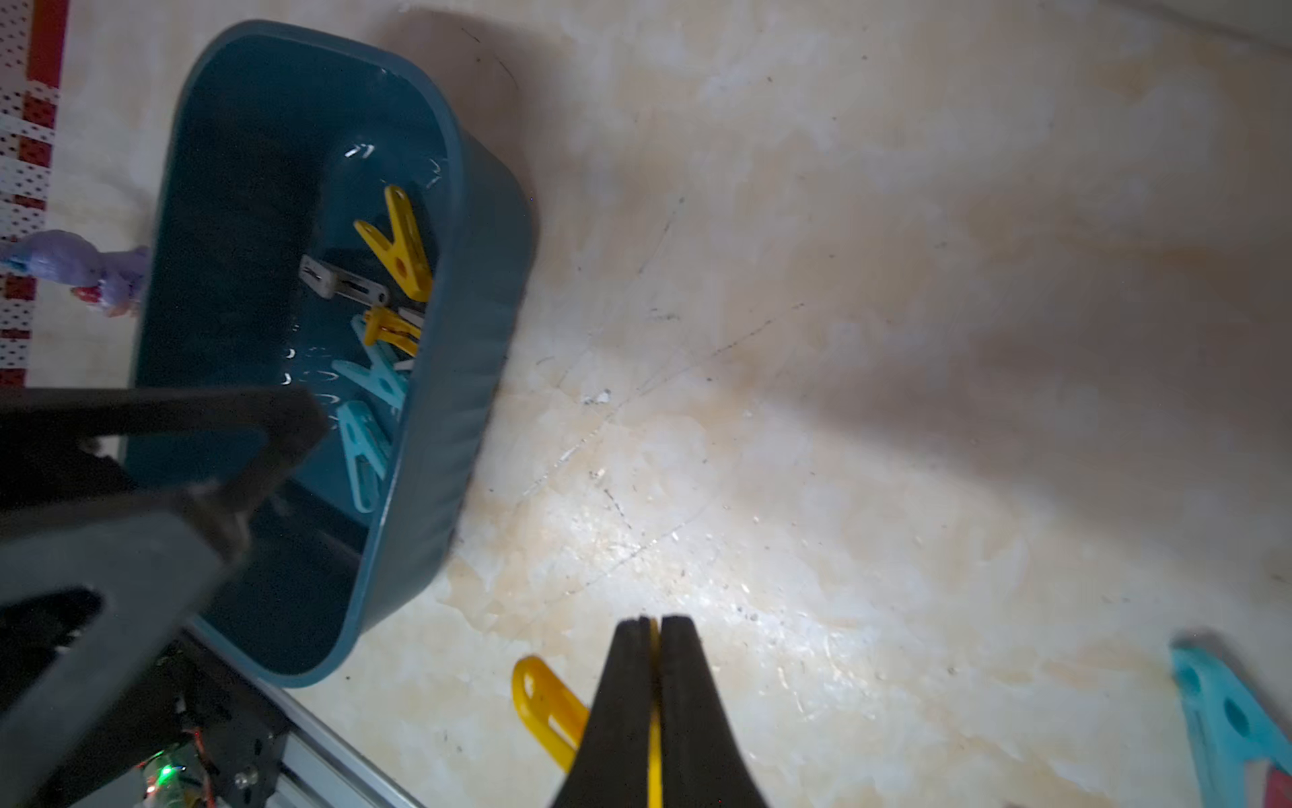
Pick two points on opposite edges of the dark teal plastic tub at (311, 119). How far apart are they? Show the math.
Physical span ≈ 16.6 cm
Edge pixels: (144, 318), (488, 407)
Span in the image = √((488 - 144)² + (407 - 318)²) = 355 px
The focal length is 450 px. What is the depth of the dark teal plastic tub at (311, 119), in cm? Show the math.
Distance from the camera = focal length · physical span / span in the image = 450 · 16.6 / 355 = 21.0 cm
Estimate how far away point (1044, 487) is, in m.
0.161
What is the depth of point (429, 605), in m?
0.249
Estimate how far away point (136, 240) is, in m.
0.320
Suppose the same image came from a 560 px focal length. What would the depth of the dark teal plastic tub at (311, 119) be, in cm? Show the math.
Distance from the camera = focal length · physical span / span in the image = 560 · 16.6 / 355 = 26.2 cm
